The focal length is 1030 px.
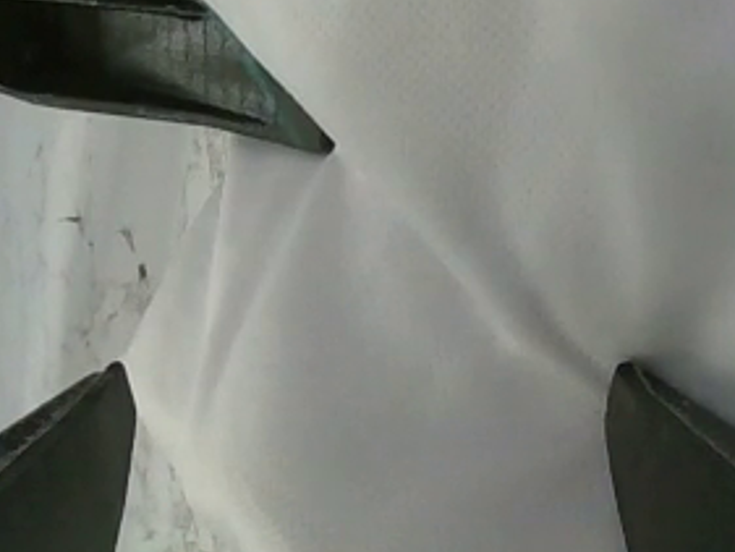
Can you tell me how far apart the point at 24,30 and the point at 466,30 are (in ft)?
0.393

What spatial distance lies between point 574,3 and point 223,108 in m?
0.097

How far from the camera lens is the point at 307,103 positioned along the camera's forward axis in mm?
166

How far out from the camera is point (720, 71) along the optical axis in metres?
0.124

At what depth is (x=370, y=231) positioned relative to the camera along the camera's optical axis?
192 mm

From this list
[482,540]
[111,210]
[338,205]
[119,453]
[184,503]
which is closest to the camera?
[119,453]

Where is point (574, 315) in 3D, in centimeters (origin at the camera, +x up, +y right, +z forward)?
(-0.6, 3.1, 15.5)

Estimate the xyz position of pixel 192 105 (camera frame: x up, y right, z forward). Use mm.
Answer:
(36, -37, 216)

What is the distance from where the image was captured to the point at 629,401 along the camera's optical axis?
0.140 meters

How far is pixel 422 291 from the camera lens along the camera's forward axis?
18.1 centimetres

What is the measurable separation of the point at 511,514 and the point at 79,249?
0.995ft

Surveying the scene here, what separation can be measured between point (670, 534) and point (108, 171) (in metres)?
0.309

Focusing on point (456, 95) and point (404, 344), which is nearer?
point (456, 95)

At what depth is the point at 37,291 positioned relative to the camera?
50.1 cm

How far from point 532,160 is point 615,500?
0.184ft

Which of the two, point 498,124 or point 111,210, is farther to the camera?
point 111,210

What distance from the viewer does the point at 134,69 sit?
0.222 meters

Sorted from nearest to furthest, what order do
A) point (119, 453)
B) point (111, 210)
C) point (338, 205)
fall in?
point (119, 453) → point (338, 205) → point (111, 210)

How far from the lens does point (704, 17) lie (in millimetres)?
124

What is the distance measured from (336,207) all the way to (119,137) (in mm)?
199

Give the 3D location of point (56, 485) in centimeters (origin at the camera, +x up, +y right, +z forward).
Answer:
(-2.3, -3.5, 11.5)

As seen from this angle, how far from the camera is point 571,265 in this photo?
0.497 feet

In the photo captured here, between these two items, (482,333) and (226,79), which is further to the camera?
(226,79)
